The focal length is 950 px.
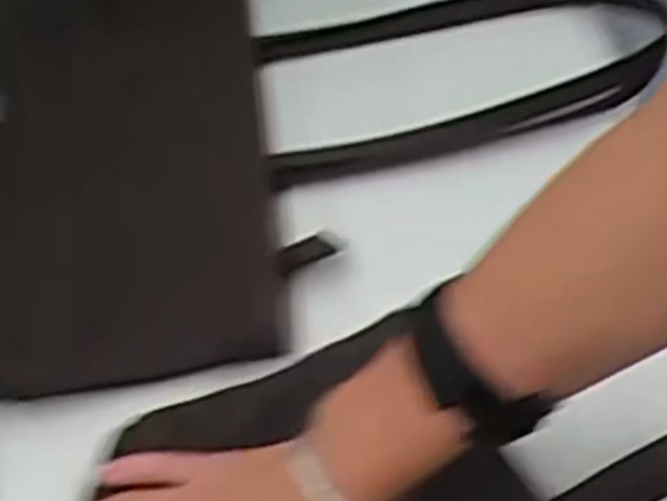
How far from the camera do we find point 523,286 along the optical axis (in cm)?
32.6

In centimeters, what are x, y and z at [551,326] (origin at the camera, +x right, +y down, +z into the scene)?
(7.3, 2.6, 32.0)

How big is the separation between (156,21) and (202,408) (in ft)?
0.98

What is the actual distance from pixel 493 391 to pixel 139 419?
0.677 ft

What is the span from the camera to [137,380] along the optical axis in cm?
49.6

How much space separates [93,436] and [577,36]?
1.472 feet

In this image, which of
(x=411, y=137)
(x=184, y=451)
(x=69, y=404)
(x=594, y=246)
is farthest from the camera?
(x=411, y=137)

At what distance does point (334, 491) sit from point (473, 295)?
0.11 metres

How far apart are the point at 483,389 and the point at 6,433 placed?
0.880 feet

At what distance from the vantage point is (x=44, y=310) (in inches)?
19.40

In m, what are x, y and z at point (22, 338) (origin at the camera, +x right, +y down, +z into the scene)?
(-0.160, 0.045, 0.490)

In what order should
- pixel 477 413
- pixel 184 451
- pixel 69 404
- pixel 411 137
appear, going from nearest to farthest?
pixel 477 413, pixel 184 451, pixel 69 404, pixel 411 137

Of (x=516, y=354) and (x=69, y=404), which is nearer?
(x=516, y=354)

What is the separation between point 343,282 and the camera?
21.26 inches

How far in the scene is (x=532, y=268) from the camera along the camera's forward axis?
324 mm

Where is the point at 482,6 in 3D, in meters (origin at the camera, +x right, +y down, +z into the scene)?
(0.110, -0.181, 0.717)

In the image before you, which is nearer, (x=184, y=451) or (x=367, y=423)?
(x=367, y=423)

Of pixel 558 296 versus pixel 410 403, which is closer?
pixel 558 296

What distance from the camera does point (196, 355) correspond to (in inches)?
19.67

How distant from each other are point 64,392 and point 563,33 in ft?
1.44

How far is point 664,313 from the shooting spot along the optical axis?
314 mm

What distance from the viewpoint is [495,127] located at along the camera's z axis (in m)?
0.60

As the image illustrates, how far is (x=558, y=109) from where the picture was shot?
60.0 centimetres
